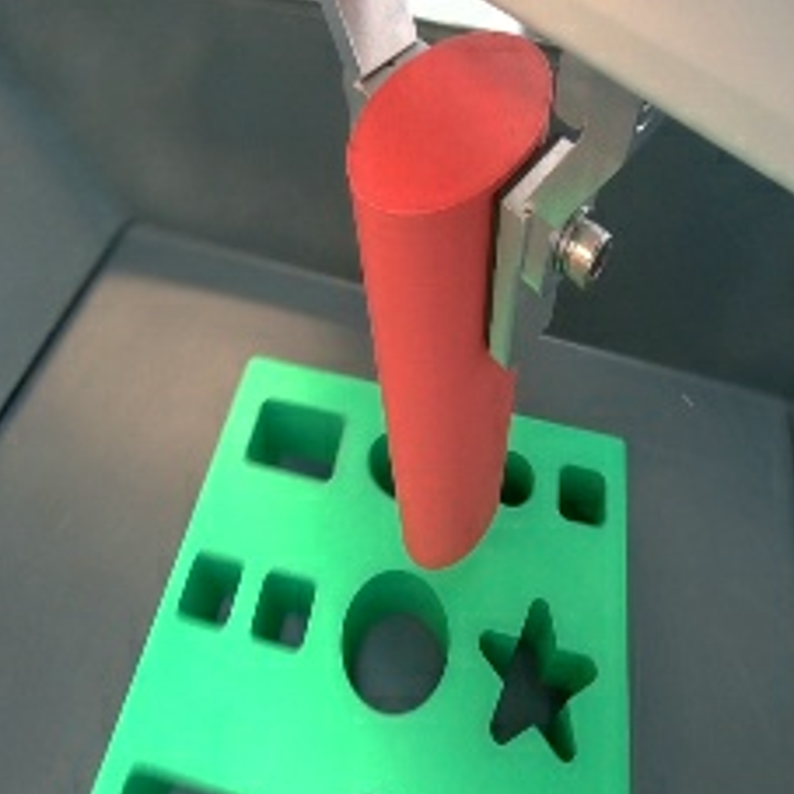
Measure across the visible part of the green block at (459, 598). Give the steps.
Actual size ~ 22.7 cm
Edges: (166, 598), (624, 598)
Size in pixels = 624 - 166 = 458 px
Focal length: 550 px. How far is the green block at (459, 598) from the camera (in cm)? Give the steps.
Distance from the camera = focal length * actual size / size in pixels = 550 * 22.7 / 458 = 27.3 cm
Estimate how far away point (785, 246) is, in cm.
32.6
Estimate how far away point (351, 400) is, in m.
0.322
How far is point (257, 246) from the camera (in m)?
0.434
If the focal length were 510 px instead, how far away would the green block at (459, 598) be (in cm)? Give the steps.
Distance from the camera = focal length * actual size / size in pixels = 510 * 22.7 / 458 = 25.3 cm
